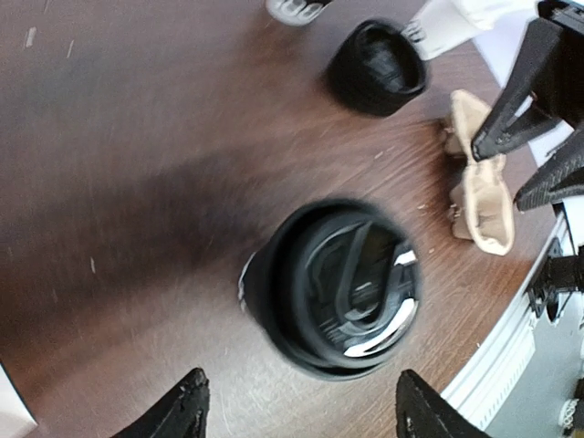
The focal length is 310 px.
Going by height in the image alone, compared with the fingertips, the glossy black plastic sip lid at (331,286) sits higher.
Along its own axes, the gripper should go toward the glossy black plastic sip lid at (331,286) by 0.011 metres to the right and 0.014 metres up.
